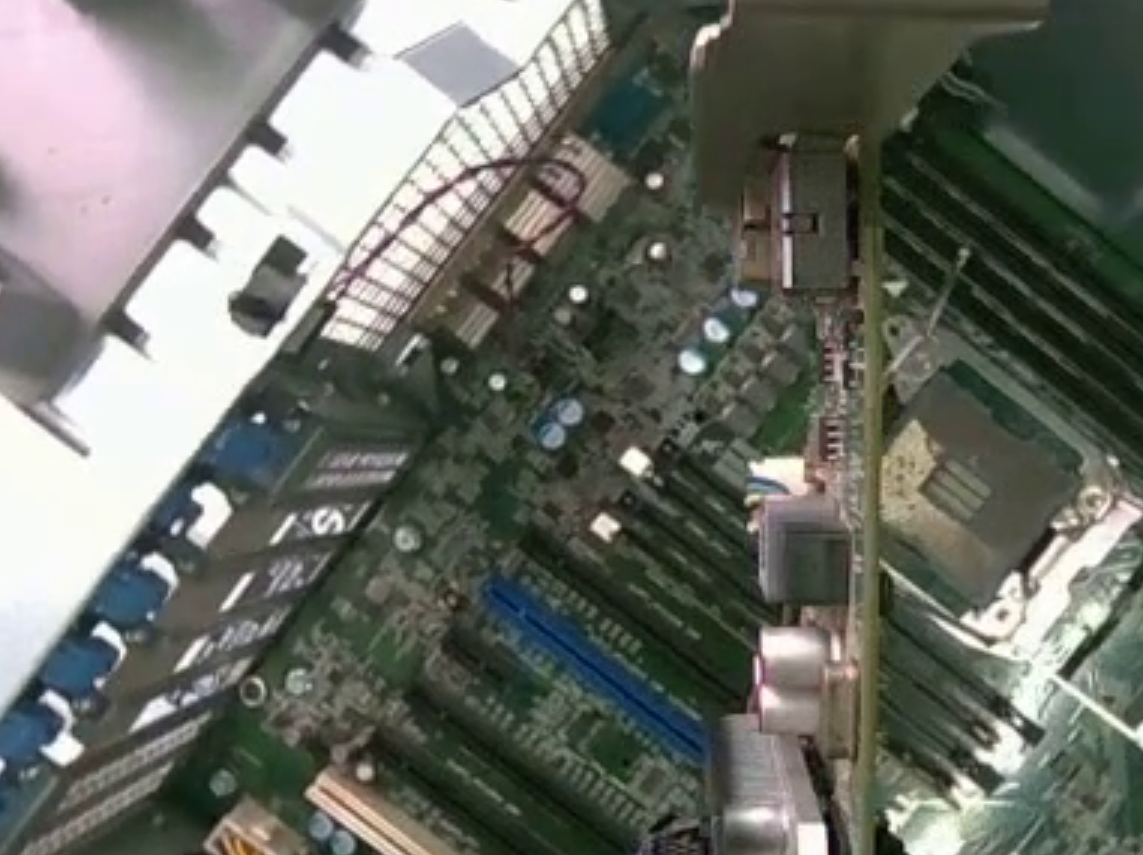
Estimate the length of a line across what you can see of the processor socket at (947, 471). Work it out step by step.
Actual size ≈ 5.6 cm
Opposite edges: (897, 431), (1035, 542)
Size in pixels = √((1035 - 897)² + (542 - 431)²) = 177 px
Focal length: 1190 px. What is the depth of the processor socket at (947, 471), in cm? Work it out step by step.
Depth = focal length · actual size / size in pixels = 1190 · 5.6 / 177 = 37.6 cm
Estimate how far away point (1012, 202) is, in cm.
37.1
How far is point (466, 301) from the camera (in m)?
0.36
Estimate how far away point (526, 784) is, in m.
0.38
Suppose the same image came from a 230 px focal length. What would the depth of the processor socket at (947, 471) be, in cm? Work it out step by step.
Depth = focal length · actual size / size in pixels = 230 · 5.6 / 177 = 7.3 cm
